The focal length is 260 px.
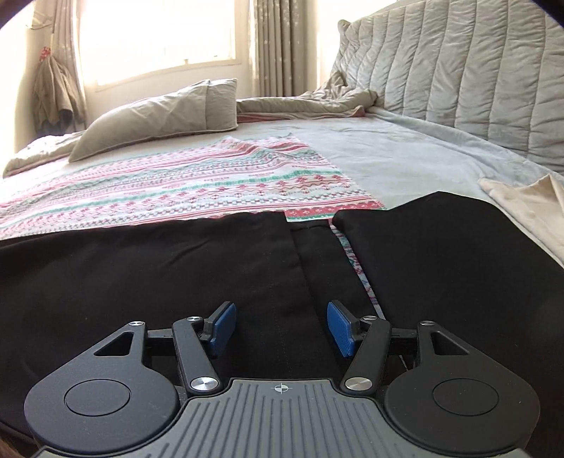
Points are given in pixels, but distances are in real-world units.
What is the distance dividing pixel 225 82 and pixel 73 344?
0.98 meters

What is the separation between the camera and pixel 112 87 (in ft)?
5.51

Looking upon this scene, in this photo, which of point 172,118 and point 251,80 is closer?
point 172,118

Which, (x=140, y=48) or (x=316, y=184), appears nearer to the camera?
(x=316, y=184)

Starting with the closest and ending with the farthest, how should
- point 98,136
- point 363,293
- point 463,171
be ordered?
point 363,293
point 463,171
point 98,136

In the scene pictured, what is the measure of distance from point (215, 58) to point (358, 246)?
248.5 centimetres

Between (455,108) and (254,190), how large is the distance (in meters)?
0.68

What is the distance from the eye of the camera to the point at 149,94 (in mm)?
1834

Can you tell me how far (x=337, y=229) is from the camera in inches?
9.30

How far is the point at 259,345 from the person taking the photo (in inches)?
5.15

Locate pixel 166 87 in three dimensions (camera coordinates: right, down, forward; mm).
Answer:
(-1026, -1372, 1851)

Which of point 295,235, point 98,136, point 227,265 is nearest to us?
point 227,265

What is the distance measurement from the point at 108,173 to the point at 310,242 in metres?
0.49

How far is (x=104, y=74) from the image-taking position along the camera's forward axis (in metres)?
1.62

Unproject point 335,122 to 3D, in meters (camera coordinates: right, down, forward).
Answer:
(0.174, -0.413, 0.821)

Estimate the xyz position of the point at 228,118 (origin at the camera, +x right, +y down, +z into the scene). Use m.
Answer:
(-0.171, -0.389, 0.741)

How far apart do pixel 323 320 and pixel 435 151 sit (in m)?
0.59

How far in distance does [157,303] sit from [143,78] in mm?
2471

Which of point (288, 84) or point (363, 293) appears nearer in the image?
point (363, 293)

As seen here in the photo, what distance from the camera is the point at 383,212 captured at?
0.797 feet

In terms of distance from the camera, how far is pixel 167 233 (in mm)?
223

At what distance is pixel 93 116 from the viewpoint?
173.6cm

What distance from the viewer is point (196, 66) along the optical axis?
1.84 metres
